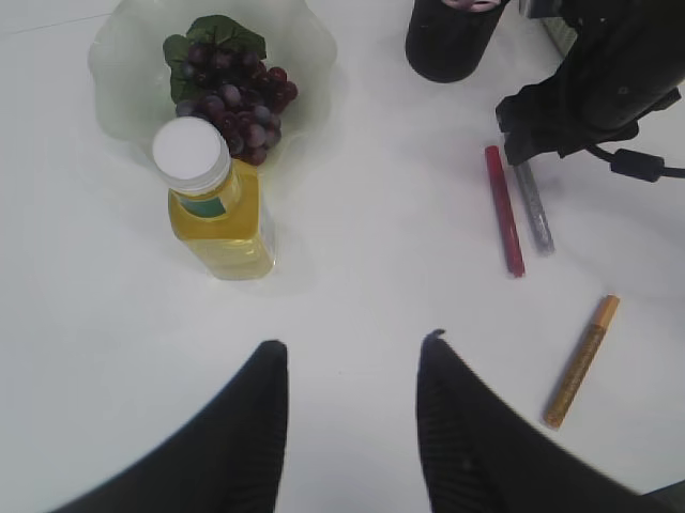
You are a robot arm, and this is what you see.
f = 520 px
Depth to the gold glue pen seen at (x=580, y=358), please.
About 45.1 cm
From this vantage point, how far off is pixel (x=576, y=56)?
About 34.4 cm
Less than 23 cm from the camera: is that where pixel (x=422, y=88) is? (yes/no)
No
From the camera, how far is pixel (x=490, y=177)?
About 50.1 cm
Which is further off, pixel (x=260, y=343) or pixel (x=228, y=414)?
Pixel (x=260, y=343)
